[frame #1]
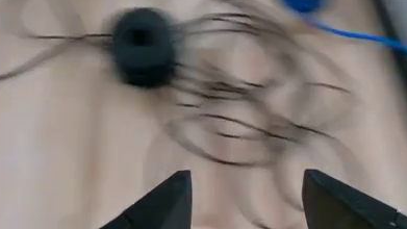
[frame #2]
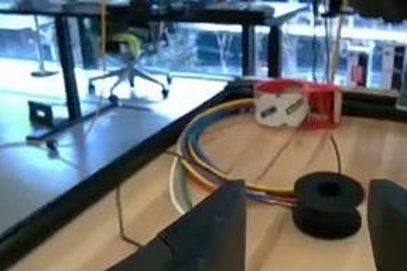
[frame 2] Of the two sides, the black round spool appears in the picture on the right.
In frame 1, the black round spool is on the left.
